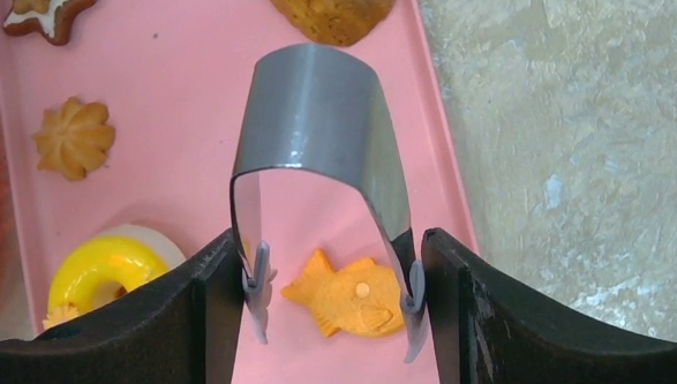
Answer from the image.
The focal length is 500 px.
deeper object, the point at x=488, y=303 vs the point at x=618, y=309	The point at x=618, y=309.
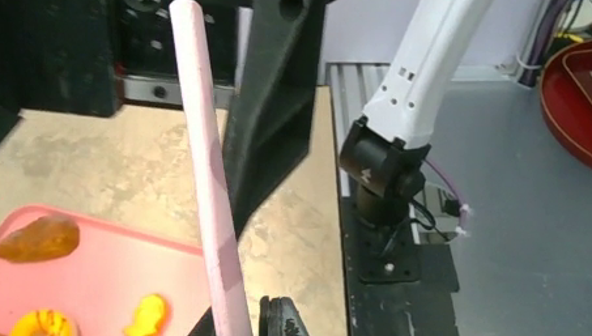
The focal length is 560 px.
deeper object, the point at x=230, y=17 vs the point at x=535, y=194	The point at x=535, y=194.
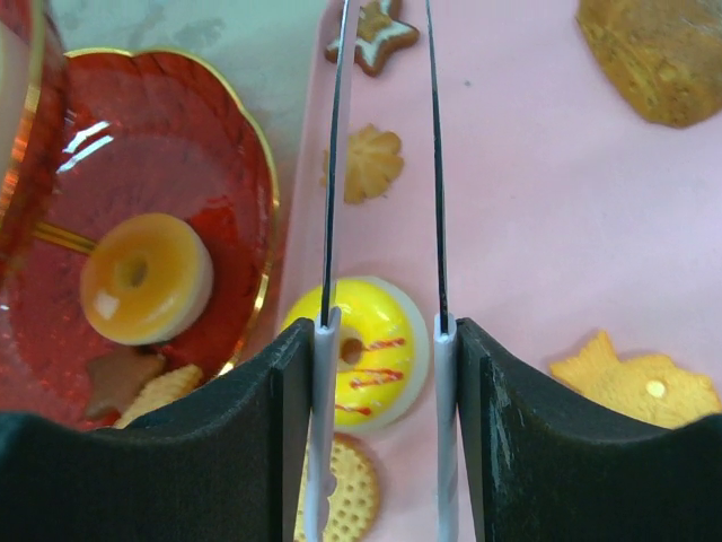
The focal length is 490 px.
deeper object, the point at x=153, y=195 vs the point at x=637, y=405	The point at x=153, y=195.
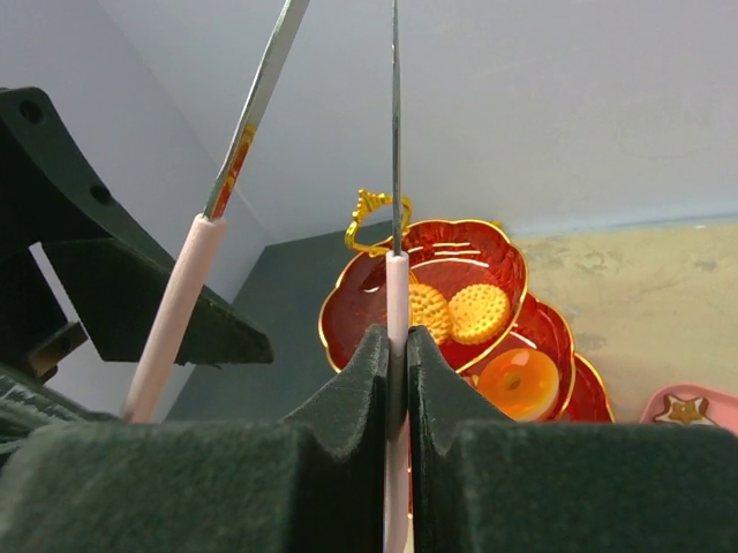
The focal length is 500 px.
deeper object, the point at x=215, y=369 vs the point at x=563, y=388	The point at x=215, y=369.
